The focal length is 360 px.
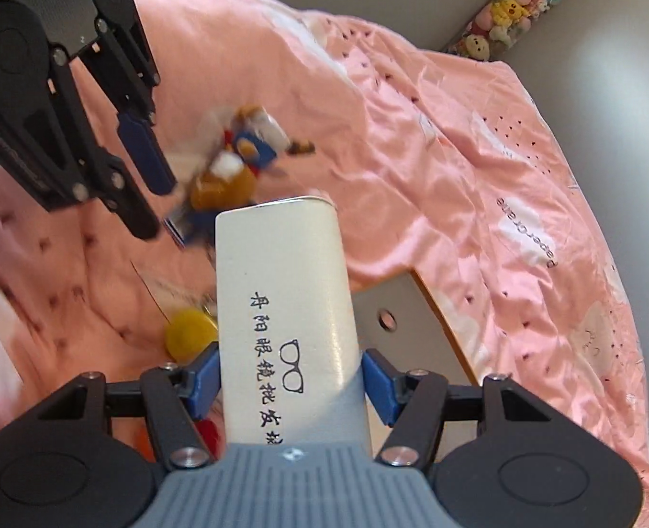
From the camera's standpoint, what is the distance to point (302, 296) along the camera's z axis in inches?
4.86

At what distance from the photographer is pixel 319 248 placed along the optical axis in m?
0.126

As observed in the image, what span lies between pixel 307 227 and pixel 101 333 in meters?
0.246

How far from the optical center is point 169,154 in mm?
310

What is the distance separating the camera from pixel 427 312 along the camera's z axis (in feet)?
1.046

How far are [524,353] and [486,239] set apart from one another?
0.198 metres

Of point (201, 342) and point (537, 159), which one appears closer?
point (201, 342)

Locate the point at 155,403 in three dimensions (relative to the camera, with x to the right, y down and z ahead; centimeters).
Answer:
(-3.8, 3.2, 7.1)

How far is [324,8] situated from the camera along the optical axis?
1.297 m

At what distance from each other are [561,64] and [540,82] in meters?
0.170

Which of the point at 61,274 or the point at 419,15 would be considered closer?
the point at 61,274

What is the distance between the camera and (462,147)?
2.044 ft

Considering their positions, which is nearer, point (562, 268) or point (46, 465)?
point (46, 465)

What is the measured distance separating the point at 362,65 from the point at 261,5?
0.690ft

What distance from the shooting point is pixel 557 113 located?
4.702 feet

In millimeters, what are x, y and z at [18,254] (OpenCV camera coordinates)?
(-217, -8, 188)

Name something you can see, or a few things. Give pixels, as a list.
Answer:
- white glasses case (287, 324)

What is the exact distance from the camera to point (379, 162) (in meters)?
0.442
